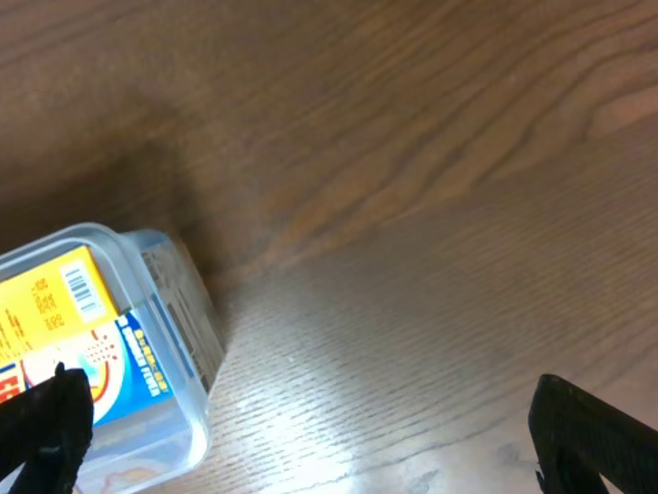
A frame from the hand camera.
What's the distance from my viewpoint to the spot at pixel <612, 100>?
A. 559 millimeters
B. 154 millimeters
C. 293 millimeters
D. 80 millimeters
C. 293 millimeters
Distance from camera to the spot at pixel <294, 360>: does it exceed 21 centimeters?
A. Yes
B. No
A. Yes
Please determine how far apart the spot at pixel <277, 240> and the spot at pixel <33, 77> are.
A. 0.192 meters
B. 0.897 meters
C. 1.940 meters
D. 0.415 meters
A. 0.192 meters
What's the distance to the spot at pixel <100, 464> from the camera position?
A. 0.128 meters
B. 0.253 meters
B. 0.253 meters
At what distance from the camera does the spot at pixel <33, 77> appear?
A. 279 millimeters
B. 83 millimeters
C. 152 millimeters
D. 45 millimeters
A. 279 millimeters
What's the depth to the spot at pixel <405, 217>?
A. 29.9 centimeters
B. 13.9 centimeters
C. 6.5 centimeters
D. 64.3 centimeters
A. 29.9 centimeters
